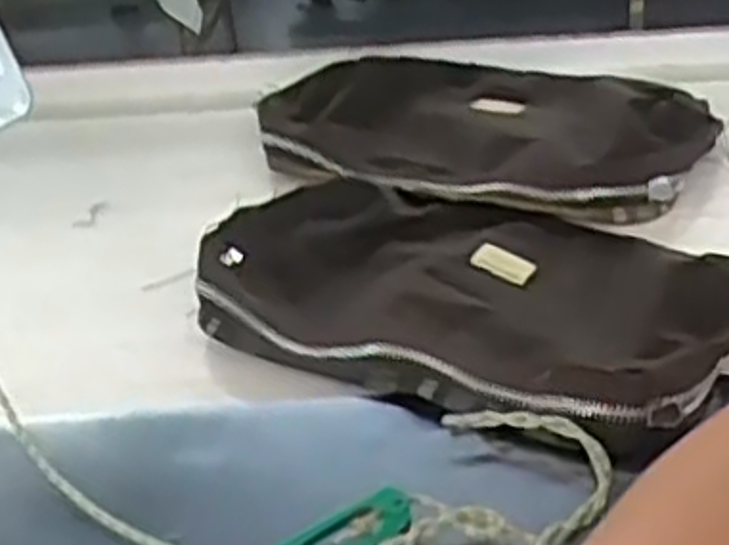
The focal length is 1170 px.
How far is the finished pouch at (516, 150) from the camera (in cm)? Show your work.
Edges: (256, 102), (701, 159)
Physical span ≈ 25.7 cm
Span in the image = √((701 − 256)² + (159 − 102)²) = 449 px
Distance = focal length × physical span ÷ span in the image = 1170 × 25.7 ÷ 449 = 67.0 cm
